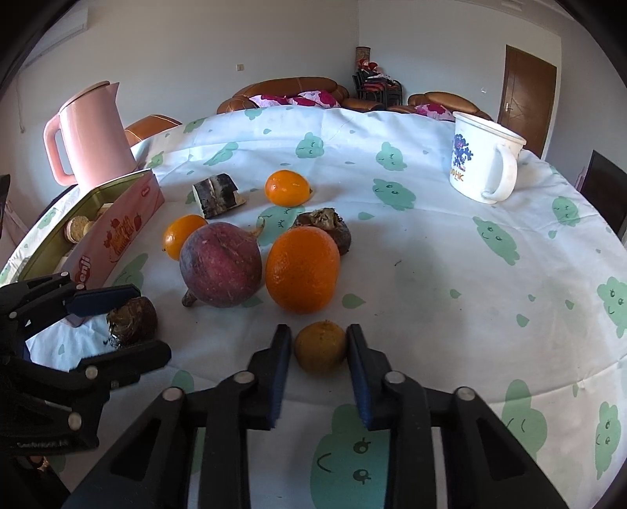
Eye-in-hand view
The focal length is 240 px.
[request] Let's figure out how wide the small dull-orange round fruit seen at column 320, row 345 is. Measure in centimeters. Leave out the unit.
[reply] 2.5
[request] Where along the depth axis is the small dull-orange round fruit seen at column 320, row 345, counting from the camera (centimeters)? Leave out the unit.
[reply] 10.4
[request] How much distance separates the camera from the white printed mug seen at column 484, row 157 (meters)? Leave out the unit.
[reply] 0.195
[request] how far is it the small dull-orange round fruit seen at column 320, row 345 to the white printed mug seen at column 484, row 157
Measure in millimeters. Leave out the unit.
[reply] 258
